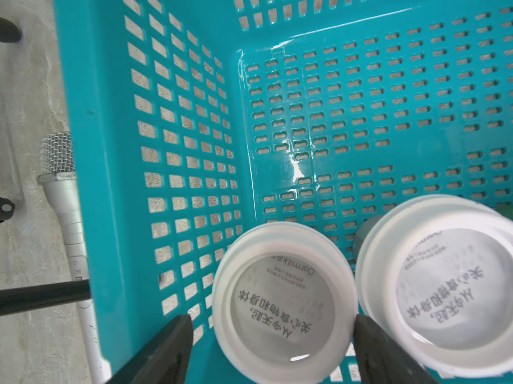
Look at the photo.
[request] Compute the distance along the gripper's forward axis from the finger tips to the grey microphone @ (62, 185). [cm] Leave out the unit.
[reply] 7.5
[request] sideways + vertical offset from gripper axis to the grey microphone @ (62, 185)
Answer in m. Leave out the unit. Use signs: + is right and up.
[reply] -0.146, 0.029
